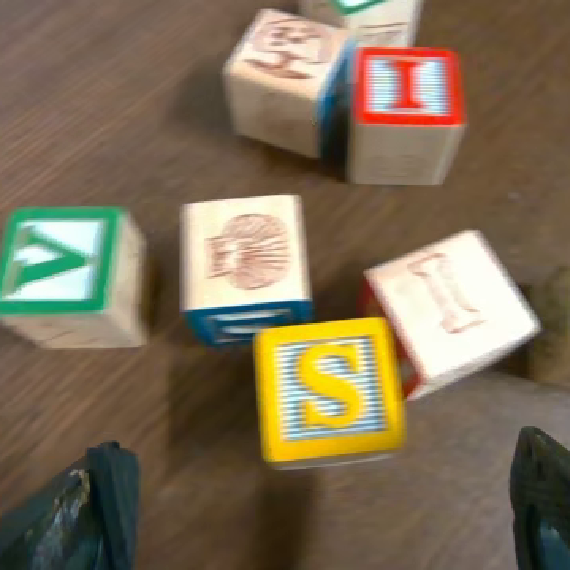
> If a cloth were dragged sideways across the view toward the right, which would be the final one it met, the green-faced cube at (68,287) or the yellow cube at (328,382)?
the yellow cube
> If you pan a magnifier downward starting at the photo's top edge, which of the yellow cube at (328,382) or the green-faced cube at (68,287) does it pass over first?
the green-faced cube
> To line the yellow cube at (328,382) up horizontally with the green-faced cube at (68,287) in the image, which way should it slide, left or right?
left
